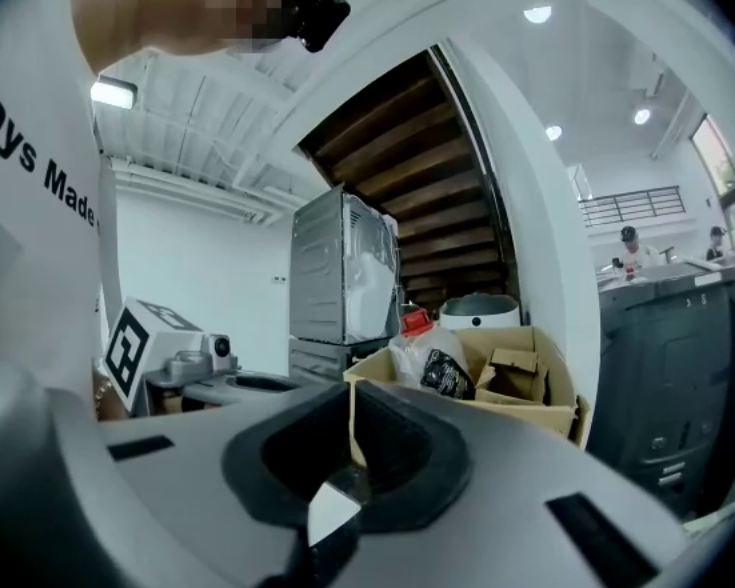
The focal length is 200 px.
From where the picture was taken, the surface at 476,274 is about 2.05 m away.
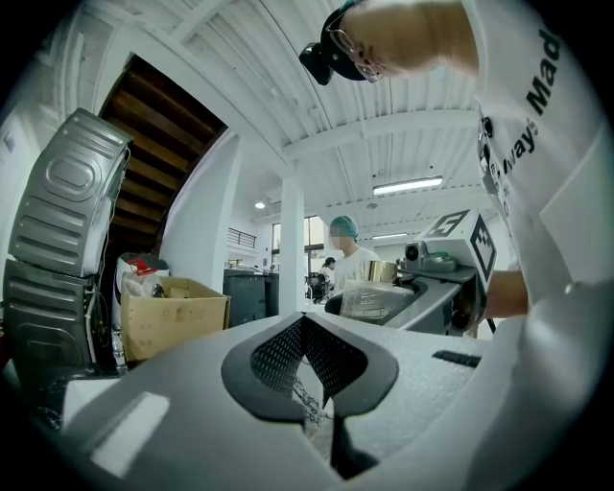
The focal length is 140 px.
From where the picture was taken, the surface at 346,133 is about 1.34 m away.
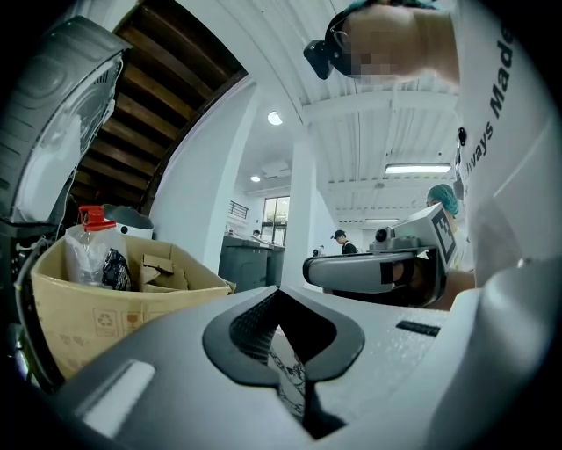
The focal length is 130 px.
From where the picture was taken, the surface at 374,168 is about 2.12 m away.
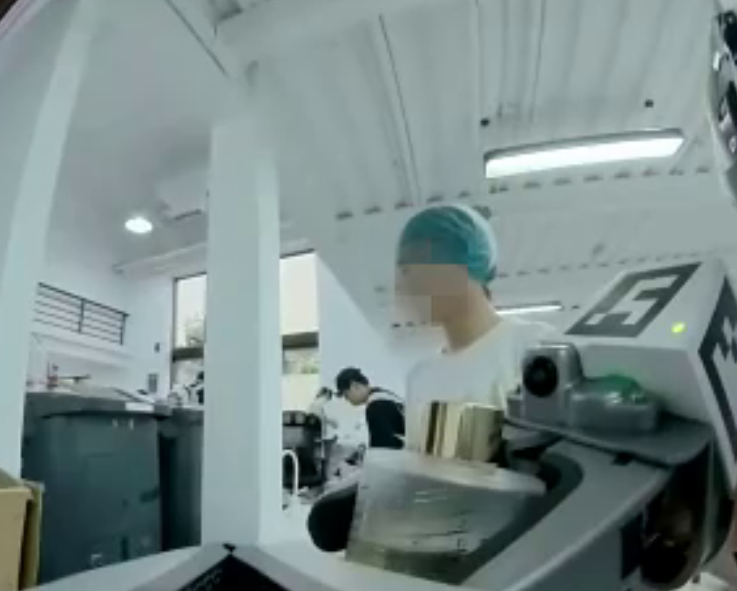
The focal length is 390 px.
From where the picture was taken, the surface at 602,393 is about 0.16 m away.
